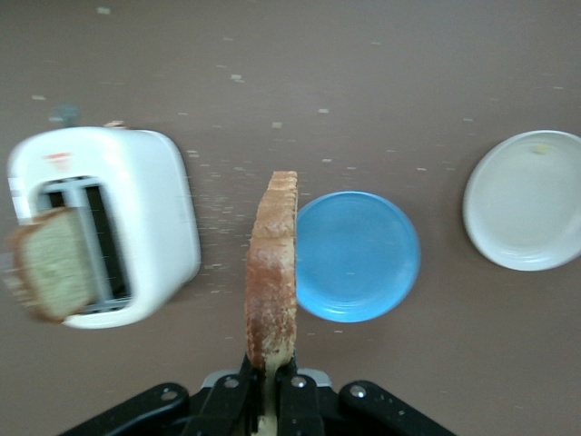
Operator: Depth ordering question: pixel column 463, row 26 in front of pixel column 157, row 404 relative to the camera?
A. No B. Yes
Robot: A. No
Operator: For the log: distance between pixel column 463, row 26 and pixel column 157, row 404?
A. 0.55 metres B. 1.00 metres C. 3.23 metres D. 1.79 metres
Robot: A. 0.55 metres
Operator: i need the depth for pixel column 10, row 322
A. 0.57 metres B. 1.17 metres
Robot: A. 0.57 metres
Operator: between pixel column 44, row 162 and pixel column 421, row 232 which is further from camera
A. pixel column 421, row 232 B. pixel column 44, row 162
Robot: A. pixel column 421, row 232
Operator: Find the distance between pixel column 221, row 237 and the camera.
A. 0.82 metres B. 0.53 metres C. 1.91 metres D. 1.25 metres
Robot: B. 0.53 metres
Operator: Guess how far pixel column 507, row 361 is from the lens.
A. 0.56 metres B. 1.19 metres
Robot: A. 0.56 metres
